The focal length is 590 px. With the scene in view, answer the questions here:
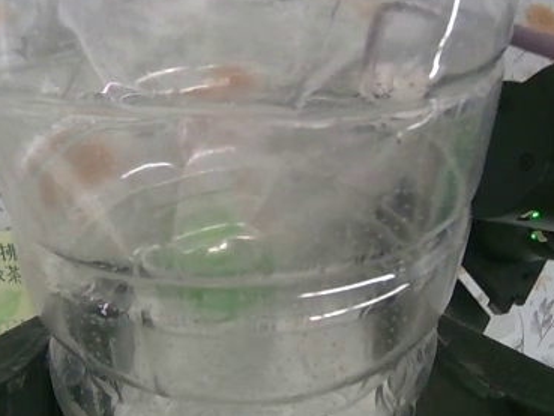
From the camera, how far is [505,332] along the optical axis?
47.4 centimetres

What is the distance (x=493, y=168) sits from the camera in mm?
256

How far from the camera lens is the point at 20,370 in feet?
0.27

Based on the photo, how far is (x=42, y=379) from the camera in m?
0.09

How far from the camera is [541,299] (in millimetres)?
496

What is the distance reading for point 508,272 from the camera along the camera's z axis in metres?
0.35

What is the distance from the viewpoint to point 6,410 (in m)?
0.08

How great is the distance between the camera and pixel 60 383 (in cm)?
9.7
